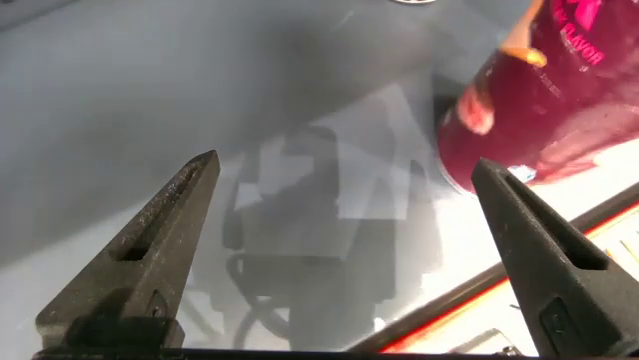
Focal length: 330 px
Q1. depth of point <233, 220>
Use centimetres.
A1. The depth is 18.6 centimetres.

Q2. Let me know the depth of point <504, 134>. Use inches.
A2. Somewhere near 5.1 inches.

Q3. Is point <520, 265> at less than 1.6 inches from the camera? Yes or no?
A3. No.

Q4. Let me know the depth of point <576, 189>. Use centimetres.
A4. Somewhere near 19.8 centimetres.

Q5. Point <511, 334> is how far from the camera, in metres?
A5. Close to 0.171 metres.

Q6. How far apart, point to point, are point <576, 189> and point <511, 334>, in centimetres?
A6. Estimated: 9.8 centimetres.

